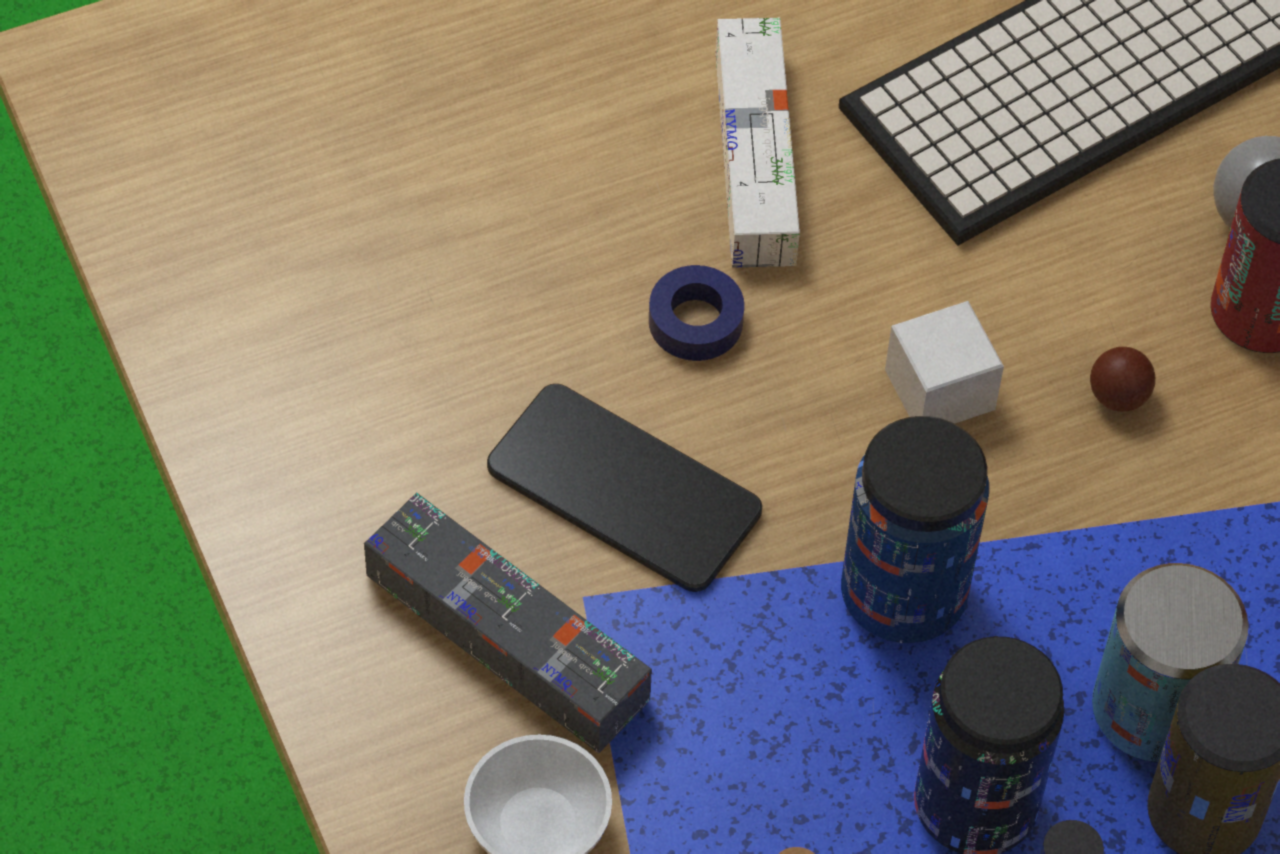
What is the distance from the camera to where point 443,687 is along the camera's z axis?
6.778 feet

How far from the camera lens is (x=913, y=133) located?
2268 mm

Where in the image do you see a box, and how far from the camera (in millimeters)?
(756, 143), 2236 millimeters

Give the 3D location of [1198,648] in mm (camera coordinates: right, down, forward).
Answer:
(309, 123, 1965)

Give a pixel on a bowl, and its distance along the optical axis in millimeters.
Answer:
(537, 798), 2025 millimeters

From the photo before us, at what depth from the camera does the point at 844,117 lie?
229.5 centimetres

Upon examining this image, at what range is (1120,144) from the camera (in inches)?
89.44

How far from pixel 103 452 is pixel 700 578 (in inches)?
47.89

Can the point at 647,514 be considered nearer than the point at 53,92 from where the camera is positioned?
Yes

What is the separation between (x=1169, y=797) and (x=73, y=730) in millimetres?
1323

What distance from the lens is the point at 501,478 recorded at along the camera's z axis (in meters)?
2.136

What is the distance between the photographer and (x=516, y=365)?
2.187 metres

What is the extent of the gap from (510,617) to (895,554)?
0.227 metres

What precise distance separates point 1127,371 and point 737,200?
26.6 cm

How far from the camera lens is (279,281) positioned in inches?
87.25

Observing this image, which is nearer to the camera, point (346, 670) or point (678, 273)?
point (346, 670)

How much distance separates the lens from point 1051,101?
7.495 feet

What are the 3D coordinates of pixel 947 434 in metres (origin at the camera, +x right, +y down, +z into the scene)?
(0.173, 0.004, 1.999)
